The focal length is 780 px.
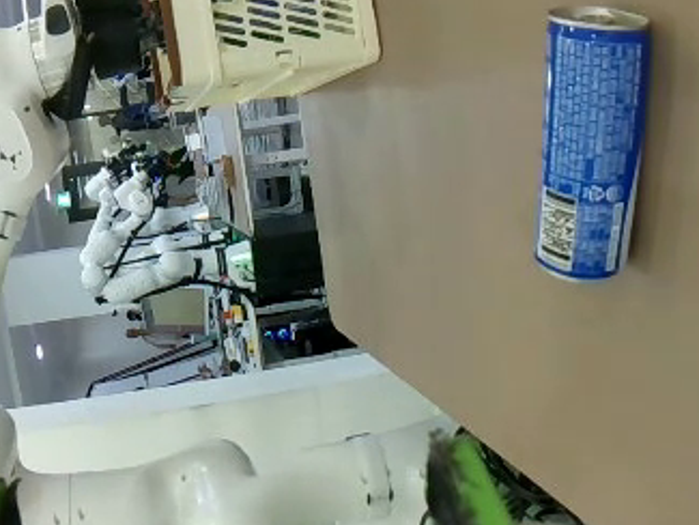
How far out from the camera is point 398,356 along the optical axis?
85.4 cm

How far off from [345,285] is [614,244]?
0.682 m

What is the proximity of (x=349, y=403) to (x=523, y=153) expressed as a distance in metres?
1.441

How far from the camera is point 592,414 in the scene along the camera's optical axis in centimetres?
46.9

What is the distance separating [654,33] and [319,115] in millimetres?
717

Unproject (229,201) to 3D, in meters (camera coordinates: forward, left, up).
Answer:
(3.483, 0.548, 0.281)

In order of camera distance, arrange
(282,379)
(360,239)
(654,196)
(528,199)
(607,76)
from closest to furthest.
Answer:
(607,76) < (654,196) < (528,199) < (360,239) < (282,379)

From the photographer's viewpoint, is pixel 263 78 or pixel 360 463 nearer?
pixel 263 78

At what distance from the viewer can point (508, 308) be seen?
567mm

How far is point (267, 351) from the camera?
3817 millimetres

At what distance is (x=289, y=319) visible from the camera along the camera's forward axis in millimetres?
3977

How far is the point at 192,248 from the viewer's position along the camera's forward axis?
318.9 centimetres

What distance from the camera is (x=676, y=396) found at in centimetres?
38.0

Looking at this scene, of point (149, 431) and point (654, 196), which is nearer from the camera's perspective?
point (654, 196)

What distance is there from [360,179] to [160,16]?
11.90 inches

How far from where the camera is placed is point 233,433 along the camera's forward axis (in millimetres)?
1809

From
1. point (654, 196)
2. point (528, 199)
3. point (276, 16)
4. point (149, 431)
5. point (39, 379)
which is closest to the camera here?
point (654, 196)

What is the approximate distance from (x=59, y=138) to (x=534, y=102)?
48.6cm

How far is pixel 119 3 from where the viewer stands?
711mm

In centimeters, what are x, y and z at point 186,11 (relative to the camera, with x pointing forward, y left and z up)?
(67.6, 14.7, 23.3)

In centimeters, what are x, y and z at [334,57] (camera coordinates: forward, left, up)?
(72.3, 1.2, 19.7)

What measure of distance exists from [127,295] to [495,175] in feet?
9.520

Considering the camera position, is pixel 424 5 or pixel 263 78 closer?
pixel 424 5
